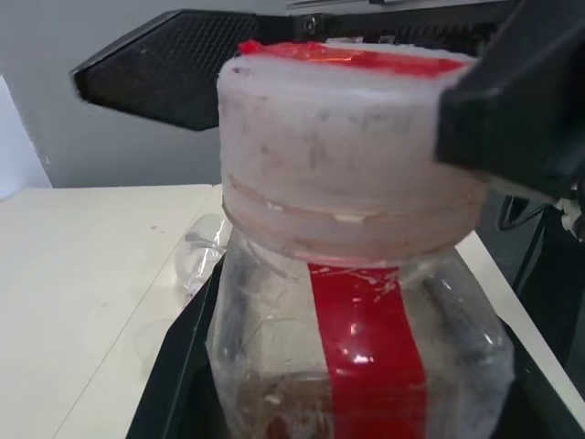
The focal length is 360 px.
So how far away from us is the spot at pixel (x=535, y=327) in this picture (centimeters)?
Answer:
32.2
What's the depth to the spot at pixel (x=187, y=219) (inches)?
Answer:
20.1
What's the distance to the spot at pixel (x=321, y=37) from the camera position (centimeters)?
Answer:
10.0
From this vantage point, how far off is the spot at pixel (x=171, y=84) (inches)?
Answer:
3.4
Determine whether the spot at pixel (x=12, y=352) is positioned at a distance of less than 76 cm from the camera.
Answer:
Yes
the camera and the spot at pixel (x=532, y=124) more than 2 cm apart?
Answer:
Yes
